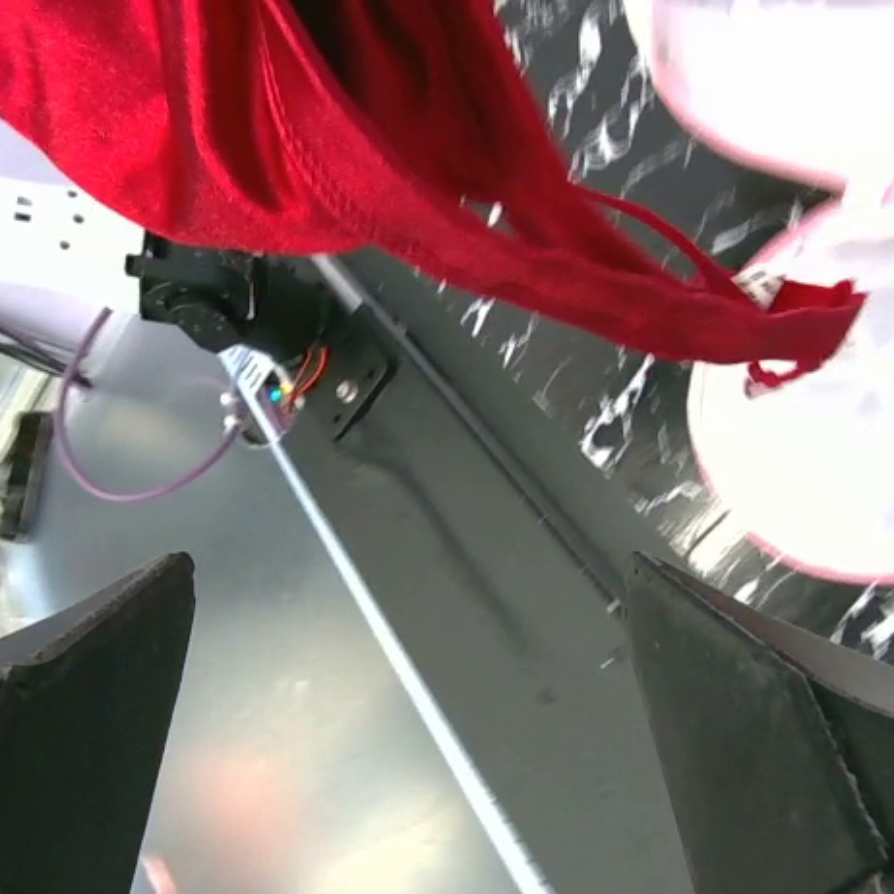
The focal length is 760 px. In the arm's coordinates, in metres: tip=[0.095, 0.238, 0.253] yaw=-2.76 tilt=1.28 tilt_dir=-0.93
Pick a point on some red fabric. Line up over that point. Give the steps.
Red fabric: pixel (285, 126)
Going straight down, the gripper lands at: (781, 646)
Gap right in the picture ≈ 0.022 m (as if seen from straight overhead; perspective puts the point's pixel left of the landing spot)
Gap up in the picture ≈ 0.059 m
Picture right, in the arm's axes = (cos(yaw), sin(yaw)) = (cos(-2.76), sin(-2.76)) = (-0.928, -0.372)
Picture up, in the arm's axes = (-sin(yaw), cos(yaw)) = (0.372, -0.928)
Move = gap right * picture right + gap up * picture up = 0.022 * (-0.928, -0.372) + 0.059 * (0.372, -0.928) = (0.002, -0.063) m
New position = tip + move = (0.095, 0.238) + (0.002, -0.063) = (0.097, 0.175) m
Distance to move = sqrt(0.002^2 + (-0.063)^2) = 0.063 m
Lined up before moving (within 0.02 m)? 0.063 >= 0.02, so no
